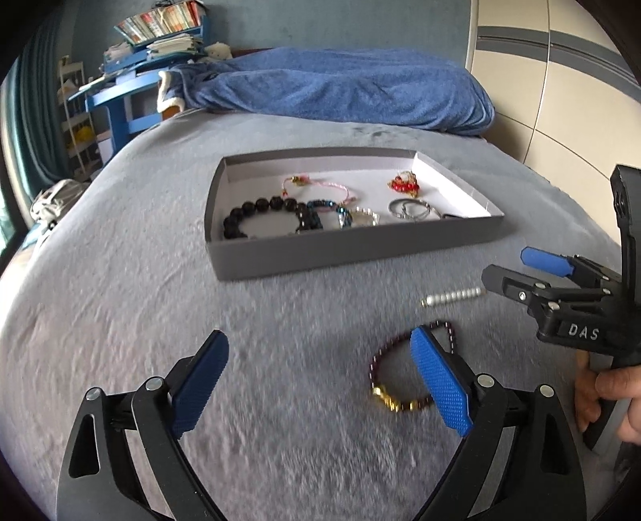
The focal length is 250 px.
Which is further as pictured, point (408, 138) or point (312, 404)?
point (408, 138)

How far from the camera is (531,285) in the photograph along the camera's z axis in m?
0.108

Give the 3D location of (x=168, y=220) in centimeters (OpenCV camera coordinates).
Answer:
(-16.2, -4.7, 22.5)

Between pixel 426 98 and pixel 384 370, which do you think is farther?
pixel 426 98

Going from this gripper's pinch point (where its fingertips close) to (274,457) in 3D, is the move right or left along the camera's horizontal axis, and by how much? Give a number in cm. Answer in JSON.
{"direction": "left", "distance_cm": 2.2}

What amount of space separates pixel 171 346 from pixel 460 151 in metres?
0.768

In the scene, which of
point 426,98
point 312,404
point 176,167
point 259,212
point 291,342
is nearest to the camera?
point 312,404

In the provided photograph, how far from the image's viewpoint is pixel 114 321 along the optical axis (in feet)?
0.431

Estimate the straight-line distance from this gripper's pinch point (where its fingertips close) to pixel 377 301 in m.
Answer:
0.054

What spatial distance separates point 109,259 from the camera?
173 mm

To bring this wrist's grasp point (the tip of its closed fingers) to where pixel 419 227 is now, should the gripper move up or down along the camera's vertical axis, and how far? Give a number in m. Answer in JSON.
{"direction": "up", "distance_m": 0.064}

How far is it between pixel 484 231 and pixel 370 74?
92.6 cm

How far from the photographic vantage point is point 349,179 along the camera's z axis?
30.9cm

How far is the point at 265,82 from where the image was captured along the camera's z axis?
719 mm

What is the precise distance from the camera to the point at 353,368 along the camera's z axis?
12.9 cm

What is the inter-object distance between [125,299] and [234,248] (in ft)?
0.343

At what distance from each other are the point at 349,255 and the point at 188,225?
160 millimetres

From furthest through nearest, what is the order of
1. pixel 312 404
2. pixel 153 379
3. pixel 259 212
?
pixel 259 212
pixel 312 404
pixel 153 379

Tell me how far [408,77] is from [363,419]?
3.672ft

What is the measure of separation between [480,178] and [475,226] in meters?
0.314

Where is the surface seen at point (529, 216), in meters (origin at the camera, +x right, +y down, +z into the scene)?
(0.363, -0.084, 0.309)

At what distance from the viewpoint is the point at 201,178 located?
305mm

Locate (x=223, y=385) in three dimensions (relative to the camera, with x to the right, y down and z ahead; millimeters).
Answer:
(-53, 66, 116)

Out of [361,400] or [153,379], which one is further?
[361,400]

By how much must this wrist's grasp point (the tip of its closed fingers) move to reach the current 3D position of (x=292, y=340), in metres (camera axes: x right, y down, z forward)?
(-0.017, 0.010, 0.011)

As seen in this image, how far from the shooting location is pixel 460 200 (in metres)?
0.277

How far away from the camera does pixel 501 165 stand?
21.83 inches
